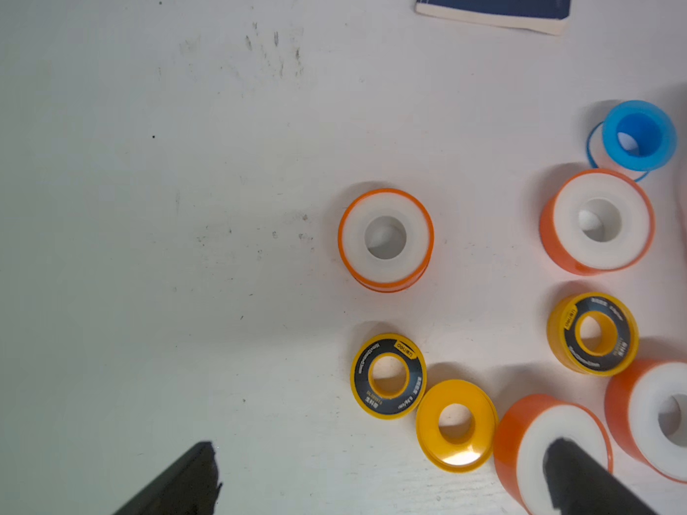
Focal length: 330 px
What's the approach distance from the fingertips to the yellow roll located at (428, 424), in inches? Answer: 3.7 in
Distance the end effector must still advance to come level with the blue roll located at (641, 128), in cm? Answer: 21.6 cm
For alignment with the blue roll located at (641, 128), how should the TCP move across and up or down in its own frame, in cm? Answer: right 19.5 cm and up 6.5 cm
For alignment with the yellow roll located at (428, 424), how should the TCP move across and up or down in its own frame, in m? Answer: right 0.025 m and down 0.101 m
